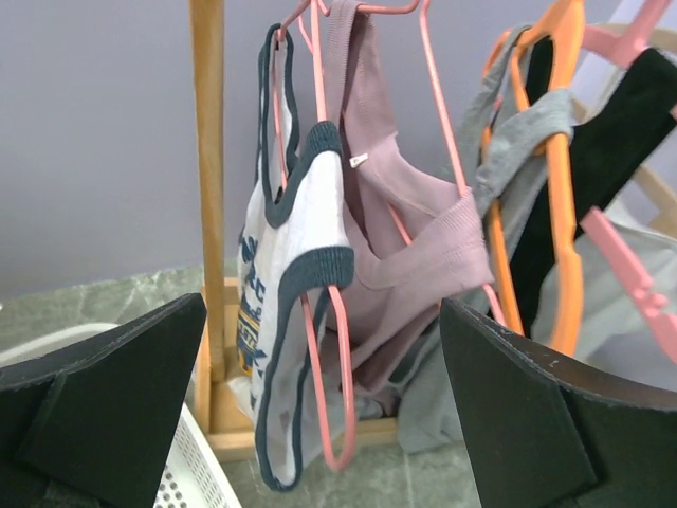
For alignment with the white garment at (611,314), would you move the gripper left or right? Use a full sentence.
For alignment with the white garment at (611,314), the direction of travel is right.
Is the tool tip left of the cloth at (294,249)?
No.
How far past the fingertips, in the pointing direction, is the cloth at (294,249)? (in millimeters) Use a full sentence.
The along-axis distance from the fingertips to the cloth at (294,249) works out to 40 millimeters.
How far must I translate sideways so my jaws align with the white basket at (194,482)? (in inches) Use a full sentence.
The horizontal offset in the image from the tool tip to the white basket at (194,482) is 5.8 inches left.
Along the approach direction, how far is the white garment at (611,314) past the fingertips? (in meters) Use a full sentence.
For the fingertips to be even with the white garment at (611,314), the arm must advance 0.120 meters.
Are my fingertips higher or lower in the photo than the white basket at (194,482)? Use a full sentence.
In the photo, the fingertips appear higher than the white basket at (194,482).
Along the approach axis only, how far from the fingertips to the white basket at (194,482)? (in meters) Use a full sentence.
Depth-wise, along the approach, the white basket at (194,482) lies in front of the fingers by 0.010 meters.
